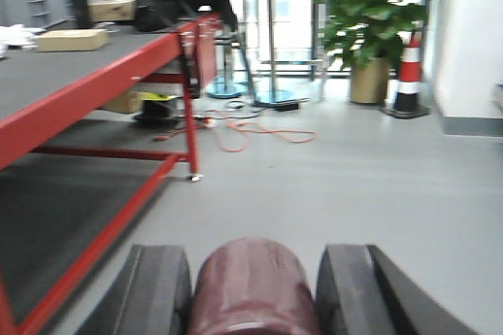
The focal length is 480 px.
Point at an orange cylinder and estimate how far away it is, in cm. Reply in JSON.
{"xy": [251, 310], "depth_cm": 9.6}
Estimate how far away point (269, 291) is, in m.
0.103
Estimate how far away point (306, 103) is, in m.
3.319
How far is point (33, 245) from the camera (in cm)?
199.1
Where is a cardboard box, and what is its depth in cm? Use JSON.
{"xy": [71, 39], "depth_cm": 171.0}
